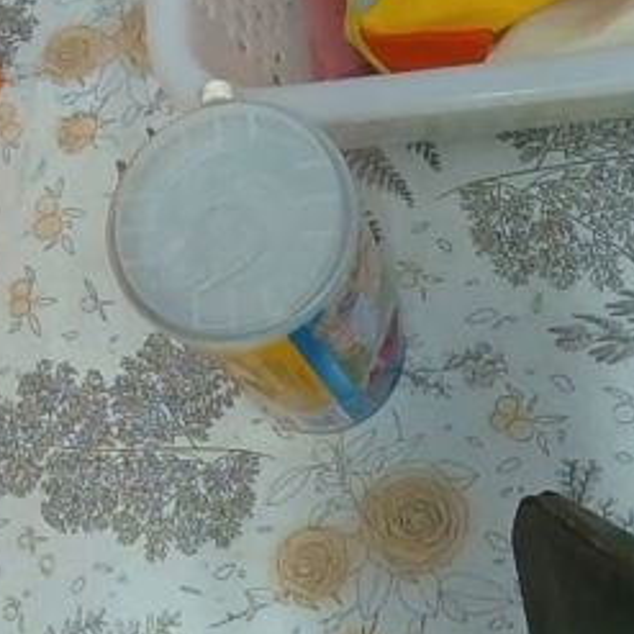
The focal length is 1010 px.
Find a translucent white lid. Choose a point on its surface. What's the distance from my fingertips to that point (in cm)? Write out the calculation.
Where the fingertips would meet: pixel (250, 512), depth ~ 14.9 cm
Translucent white lid: pixel (237, 206), depth ~ 25.5 cm
Ahead = object depth - fingertip depth = 25.5 - 14.9 = 10.6 cm
Right of the fingertips ~ -0.4 cm
Down from the fingertips ~ -6.4 cm
Straight-line distance = sqrt(ahead**2 + right**2 + down**2) = sqrt(10.6**2 + (-0.4)**2 + (-6.4)**2) = 12.4 cm
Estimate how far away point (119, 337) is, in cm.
41.2
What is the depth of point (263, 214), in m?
0.25
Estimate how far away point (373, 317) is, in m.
0.30
